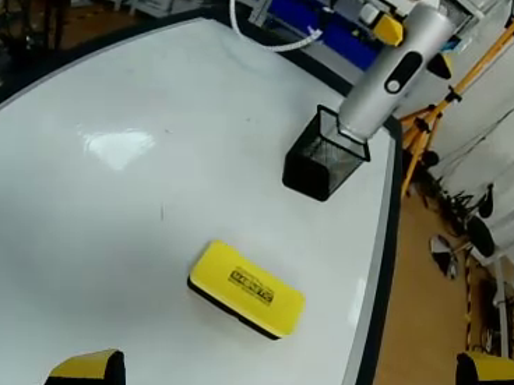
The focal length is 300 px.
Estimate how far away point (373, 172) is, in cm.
53.5
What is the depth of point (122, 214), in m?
0.267
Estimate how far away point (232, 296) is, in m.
0.257
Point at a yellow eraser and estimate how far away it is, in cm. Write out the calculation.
Position in the image: (232, 282)
Edges: (199, 260), (295, 323)
Size in the image = √((295 − 199)² + (323 − 260)²) = 115 px
Real size ≈ 10.7 cm
Depth = focal length × real size ÷ size in the image = 300 × 10.7 ÷ 115 = 27.9 cm
